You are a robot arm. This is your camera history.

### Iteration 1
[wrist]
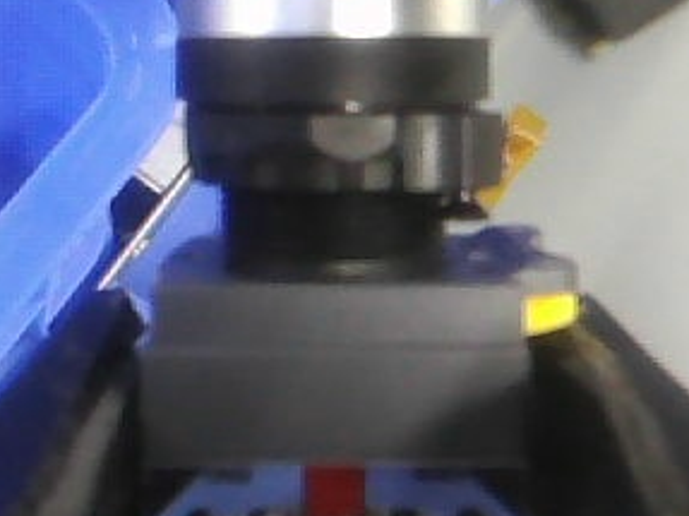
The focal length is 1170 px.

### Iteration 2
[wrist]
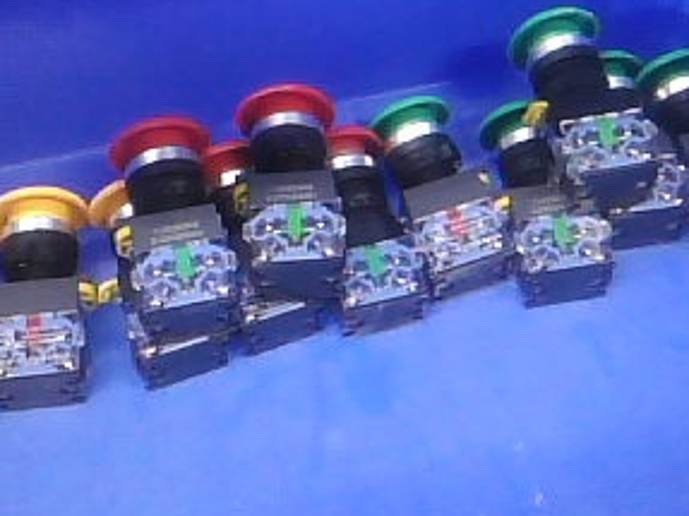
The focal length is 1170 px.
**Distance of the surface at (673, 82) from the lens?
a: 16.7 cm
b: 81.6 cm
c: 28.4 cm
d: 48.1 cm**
d

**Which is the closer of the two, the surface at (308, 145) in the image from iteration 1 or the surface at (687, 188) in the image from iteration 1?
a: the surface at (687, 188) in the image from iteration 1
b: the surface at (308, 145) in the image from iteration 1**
b

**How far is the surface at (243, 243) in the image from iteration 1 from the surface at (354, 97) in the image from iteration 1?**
1.8 cm.

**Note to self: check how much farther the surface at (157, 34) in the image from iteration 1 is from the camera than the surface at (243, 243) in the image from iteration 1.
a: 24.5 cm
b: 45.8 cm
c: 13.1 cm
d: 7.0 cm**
c

